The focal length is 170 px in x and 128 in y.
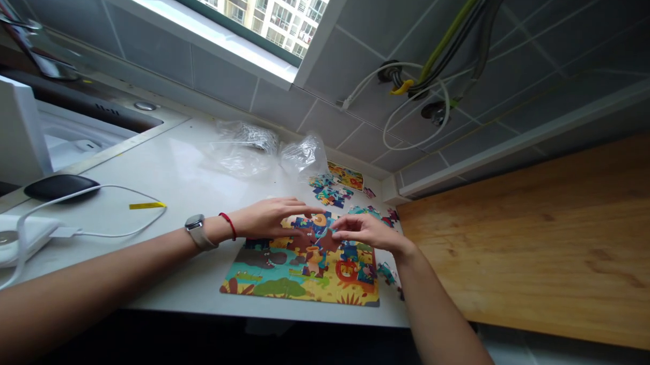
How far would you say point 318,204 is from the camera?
0.457 meters

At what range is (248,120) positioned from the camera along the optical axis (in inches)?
18.54

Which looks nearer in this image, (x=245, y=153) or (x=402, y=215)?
(x=245, y=153)

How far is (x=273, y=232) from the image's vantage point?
0.283 metres

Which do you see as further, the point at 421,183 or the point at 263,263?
the point at 421,183

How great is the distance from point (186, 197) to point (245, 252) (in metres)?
0.176

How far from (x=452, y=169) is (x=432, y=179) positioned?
0.198ft

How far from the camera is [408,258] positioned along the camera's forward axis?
0.288 m

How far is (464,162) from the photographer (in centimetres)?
43.9

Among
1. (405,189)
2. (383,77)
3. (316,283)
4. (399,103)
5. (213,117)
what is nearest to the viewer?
(316,283)

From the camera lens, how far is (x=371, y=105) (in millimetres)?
419

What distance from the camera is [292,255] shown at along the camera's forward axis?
0.336 meters

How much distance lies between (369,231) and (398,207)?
1.107 ft

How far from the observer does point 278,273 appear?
304mm

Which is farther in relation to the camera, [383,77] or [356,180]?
[356,180]

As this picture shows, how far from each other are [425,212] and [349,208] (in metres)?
0.227

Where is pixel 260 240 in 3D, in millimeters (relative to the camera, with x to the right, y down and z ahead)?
(-125, 148, 323)

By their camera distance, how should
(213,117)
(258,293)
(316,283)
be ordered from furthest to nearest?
(213,117) > (316,283) > (258,293)

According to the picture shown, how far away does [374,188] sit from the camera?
24.59 inches

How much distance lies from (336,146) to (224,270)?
498 mm

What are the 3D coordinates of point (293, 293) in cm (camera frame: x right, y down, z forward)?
(-5.5, 25.6, 29.5)

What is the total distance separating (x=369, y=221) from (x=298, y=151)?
0.883ft

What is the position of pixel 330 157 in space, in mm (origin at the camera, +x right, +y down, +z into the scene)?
(18, -122, 601)
